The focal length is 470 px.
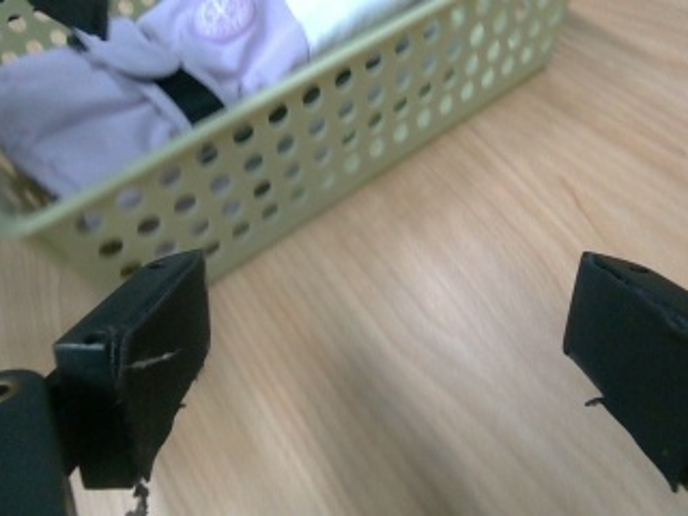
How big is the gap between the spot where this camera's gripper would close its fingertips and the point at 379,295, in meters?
0.093

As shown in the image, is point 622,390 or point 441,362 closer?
point 622,390

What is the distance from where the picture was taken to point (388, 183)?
0.238 m

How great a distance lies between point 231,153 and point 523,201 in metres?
0.139

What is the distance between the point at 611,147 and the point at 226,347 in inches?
8.31

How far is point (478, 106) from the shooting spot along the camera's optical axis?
25.5 centimetres

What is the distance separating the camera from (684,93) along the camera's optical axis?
25.1 cm

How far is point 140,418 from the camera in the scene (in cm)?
6.7

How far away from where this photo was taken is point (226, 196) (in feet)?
0.600

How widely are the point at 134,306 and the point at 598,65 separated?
0.295m

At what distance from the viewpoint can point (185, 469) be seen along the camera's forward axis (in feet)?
0.567

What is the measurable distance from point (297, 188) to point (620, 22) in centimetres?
24.0

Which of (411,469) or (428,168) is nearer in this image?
(411,469)

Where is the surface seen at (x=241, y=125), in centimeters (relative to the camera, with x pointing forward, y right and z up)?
(16.4, -3.6, 4.6)

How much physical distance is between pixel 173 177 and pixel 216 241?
4.7 cm

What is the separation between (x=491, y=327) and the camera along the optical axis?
0.626ft

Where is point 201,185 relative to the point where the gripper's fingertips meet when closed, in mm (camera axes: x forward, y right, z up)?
(58, -60, 33)

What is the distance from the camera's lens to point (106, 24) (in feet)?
0.349

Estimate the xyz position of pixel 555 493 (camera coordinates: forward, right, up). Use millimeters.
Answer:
(157, 71, -79)

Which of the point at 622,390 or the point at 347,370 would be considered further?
the point at 347,370

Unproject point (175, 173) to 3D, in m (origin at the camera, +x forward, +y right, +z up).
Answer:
(0.158, -0.057, 0.029)

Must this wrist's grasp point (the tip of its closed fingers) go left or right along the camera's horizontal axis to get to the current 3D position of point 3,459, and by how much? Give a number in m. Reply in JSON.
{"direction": "left", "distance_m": 0.044}

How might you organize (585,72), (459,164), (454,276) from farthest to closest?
(585,72) > (459,164) > (454,276)

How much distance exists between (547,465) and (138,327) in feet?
0.495

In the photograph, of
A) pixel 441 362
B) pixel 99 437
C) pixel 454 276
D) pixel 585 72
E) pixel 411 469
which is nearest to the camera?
pixel 99 437

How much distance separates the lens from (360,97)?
19.2 cm

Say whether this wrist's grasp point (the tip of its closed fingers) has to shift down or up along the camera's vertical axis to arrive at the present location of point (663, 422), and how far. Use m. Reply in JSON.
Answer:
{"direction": "down", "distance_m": 0.019}
